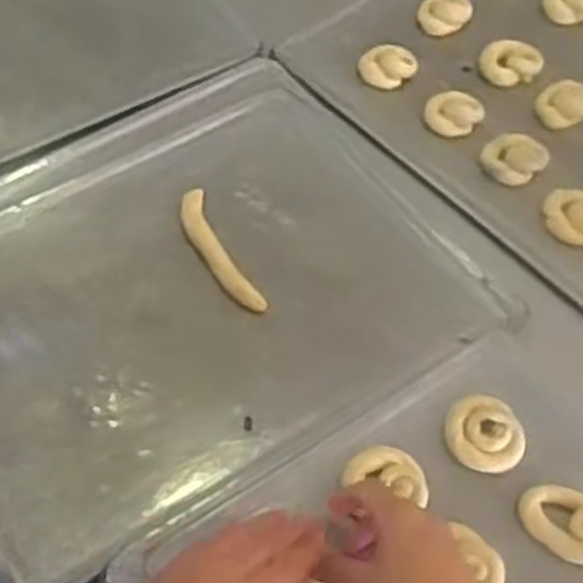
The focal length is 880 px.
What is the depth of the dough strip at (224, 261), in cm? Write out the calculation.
Opposite edges: (188, 191), (259, 314)
Real size ~ 12.2 cm
Apparent size = sqrt((259 - 188)**2 + (314 - 191)**2) = 142 px
Depth = focal length * real size / apparent size = 880 * 12.2 / 142 = 75.6 cm
